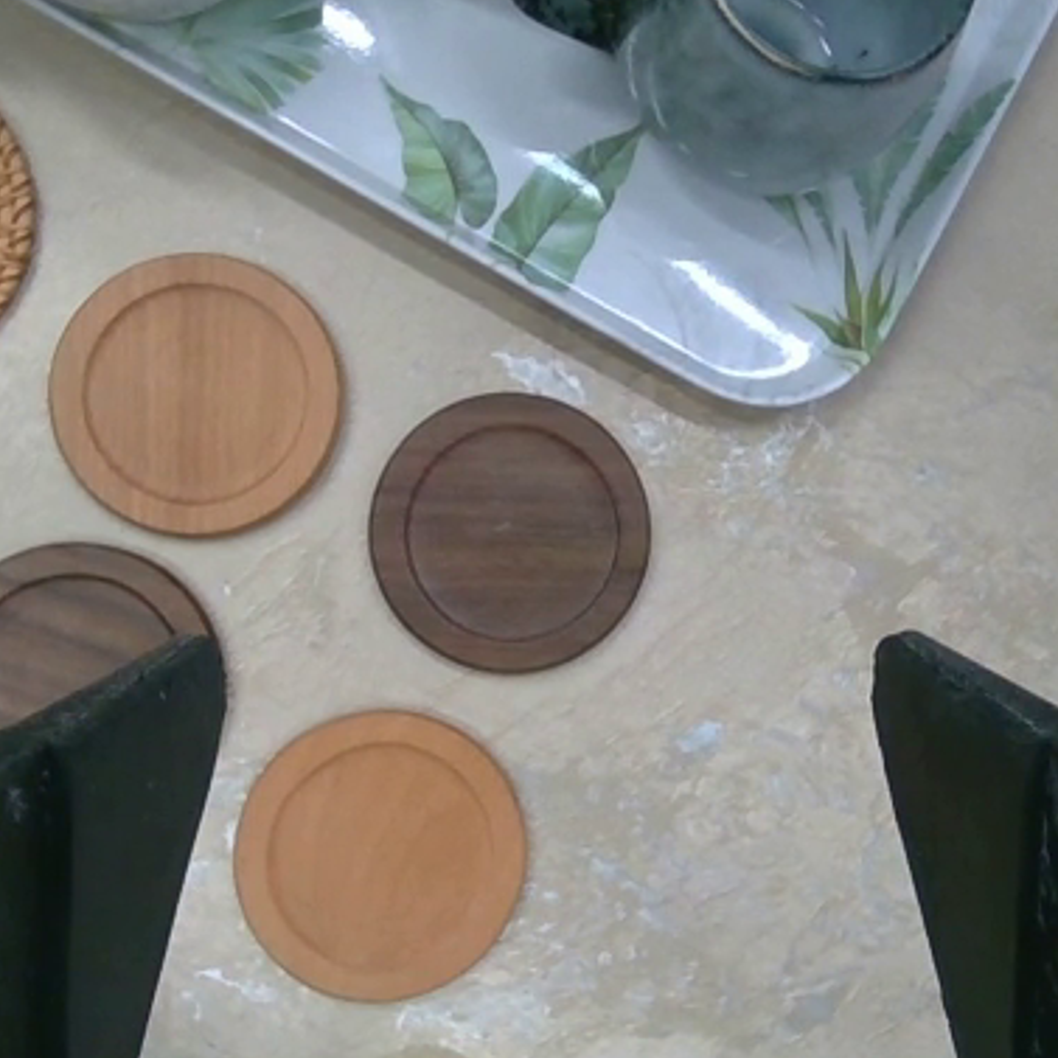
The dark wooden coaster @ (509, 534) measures 0.088 m across.
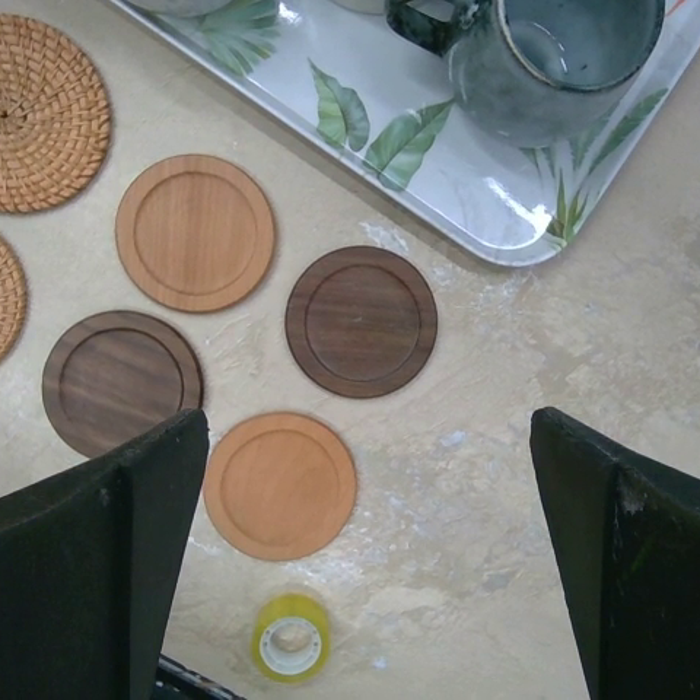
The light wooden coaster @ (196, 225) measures 0.089 m across.
